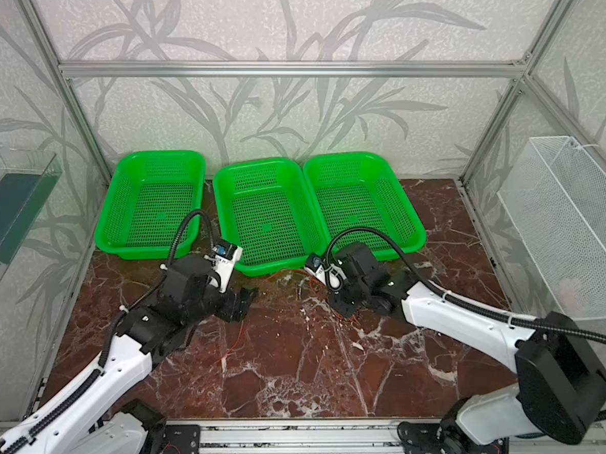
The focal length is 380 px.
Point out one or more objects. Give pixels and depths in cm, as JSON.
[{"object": "aluminium frame", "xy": [525, 69], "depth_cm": 95.6}, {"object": "white wire mesh basket", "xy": [589, 264], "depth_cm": 78.1}]
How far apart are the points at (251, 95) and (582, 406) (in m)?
0.926
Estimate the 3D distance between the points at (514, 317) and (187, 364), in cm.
66.3
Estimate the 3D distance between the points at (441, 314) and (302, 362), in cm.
40.6
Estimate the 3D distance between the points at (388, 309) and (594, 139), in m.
0.609
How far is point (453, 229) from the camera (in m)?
1.109
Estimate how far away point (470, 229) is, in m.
1.119
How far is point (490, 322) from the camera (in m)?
0.498
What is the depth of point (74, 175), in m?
1.086
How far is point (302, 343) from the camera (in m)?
0.890
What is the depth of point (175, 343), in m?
0.577
